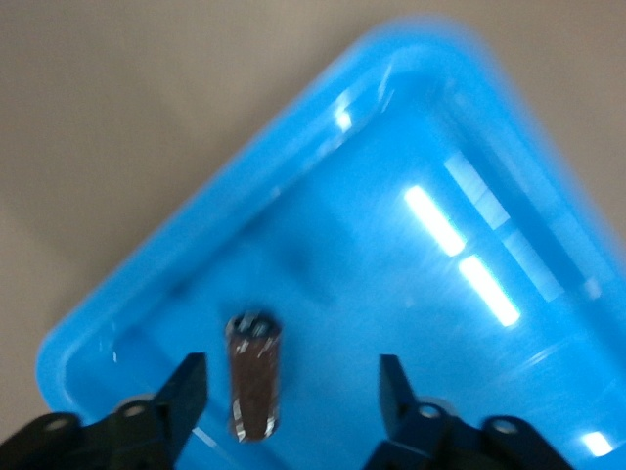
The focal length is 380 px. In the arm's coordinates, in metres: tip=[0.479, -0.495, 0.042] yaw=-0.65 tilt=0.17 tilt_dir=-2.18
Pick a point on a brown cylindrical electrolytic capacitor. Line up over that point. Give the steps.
Brown cylindrical electrolytic capacitor: at (254, 377)
Going straight down, the gripper lands at: (296, 334)
Offset right in the image ≈ -0.019 m
Offset up in the image ≈ -0.010 m
Image right, in the arm's axes = (cos(yaw), sin(yaw)) = (cos(-0.65), sin(-0.65)) = (0.796, -0.605)
Image up, in the arm's axes = (-sin(yaw), cos(yaw)) = (0.605, 0.796)
Move = offset right * image right + offset up * image up = -0.019 * (0.796, -0.605) + (-0.010) * (0.605, 0.796) = (-0.021, 0.004) m
Target = tip + move = (0.479, -0.495) + (-0.021, 0.004) = (0.458, -0.491) m
Length of the move = sqrt((-0.021)^2 + 0.004^2) = 0.021 m
Lined up already (within 0.02 m)? 0.021 >= 0.02, so no
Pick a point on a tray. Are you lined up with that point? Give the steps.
Tray: at (391, 264)
Going straight down, the gripper lands at: (296, 334)
Offset right in the image ≈ 0.050 m
Offset up in the image ≈ 0.040 m
Image right, in the arm's axes = (cos(yaw), sin(yaw)) = (cos(-0.65), sin(-0.65)) = (0.796, -0.605)
Image up, in the arm's axes = (-sin(yaw), cos(yaw)) = (0.605, 0.796)
Move = offset right * image right + offset up * image up = 0.050 * (0.796, -0.605) + 0.040 * (0.605, 0.796) = (0.064, 0.002) m
Target = tip + move = (0.479, -0.495) + (0.064, 0.002) = (0.543, -0.493) m
Length of the move = sqrt(0.064^2 + 0.002^2) = 0.064 m
Lined up (within 0.02 m)? 0.064 >= 0.02, so no
